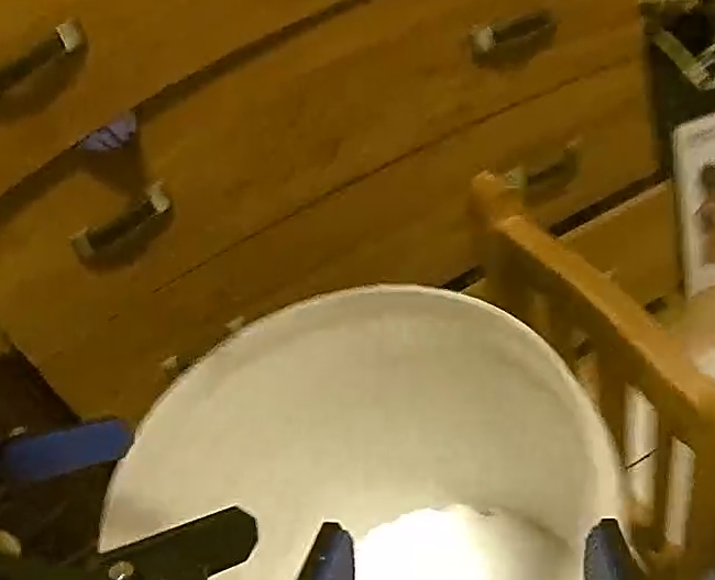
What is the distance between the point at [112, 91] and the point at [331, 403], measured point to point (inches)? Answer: about 13.9 inches
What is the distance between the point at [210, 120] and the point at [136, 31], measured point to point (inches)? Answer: about 4.5 inches
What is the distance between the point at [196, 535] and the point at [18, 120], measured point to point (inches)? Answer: about 19.3 inches
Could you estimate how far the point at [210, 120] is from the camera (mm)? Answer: about 608 millimeters
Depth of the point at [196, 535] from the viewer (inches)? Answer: about 7.0 inches
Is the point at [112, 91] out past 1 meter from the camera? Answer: nope
